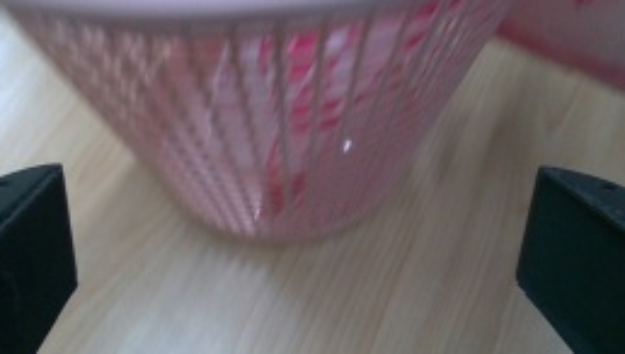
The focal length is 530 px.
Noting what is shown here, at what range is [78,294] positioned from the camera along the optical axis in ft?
1.093

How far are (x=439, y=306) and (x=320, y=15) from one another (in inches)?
9.88

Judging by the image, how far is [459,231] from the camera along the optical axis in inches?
14.11

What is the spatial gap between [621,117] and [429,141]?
5.48 inches

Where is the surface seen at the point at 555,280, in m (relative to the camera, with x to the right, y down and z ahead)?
(0.042, 0.018, 0.094)

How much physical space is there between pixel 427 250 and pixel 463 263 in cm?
2.4

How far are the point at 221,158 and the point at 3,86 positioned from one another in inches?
11.54

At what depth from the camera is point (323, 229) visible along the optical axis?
0.339 metres

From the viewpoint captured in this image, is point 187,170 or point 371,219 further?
point 371,219

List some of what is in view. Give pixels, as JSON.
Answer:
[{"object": "basket", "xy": [260, 115]}]

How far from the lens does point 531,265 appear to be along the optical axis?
0.331 ft

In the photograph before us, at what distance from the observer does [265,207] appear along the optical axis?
0.920ft

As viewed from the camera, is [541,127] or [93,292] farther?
[541,127]

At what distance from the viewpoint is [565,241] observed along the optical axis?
0.300ft

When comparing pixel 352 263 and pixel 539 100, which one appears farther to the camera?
pixel 539 100

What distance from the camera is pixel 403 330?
1.073ft

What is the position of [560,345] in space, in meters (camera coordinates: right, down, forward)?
(0.148, 0.101, 0.324)

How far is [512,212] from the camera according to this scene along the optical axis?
0.365 m
